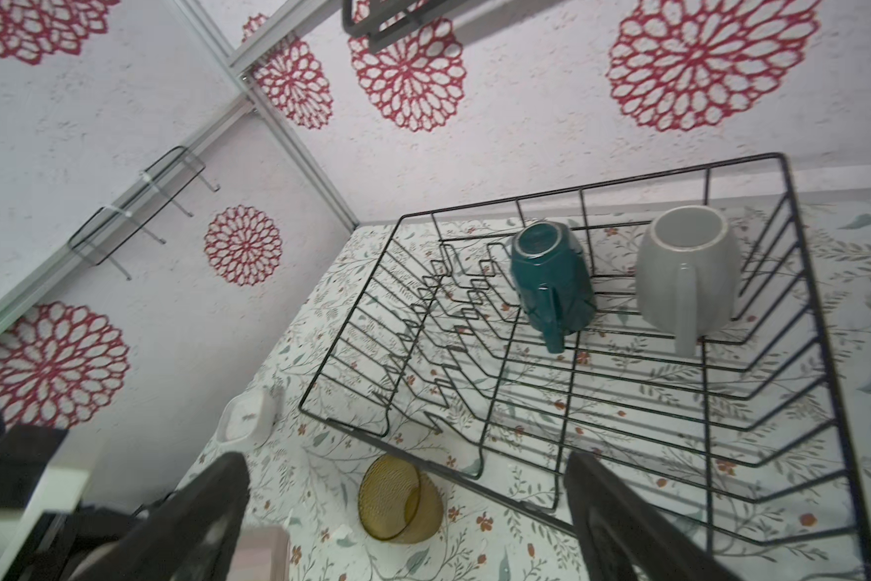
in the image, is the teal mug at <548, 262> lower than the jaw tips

no

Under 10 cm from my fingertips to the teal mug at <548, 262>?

no

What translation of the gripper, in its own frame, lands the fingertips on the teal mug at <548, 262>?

right 14.2 cm; down 4.6 cm; forward 25.3 cm

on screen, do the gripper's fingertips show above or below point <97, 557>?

above

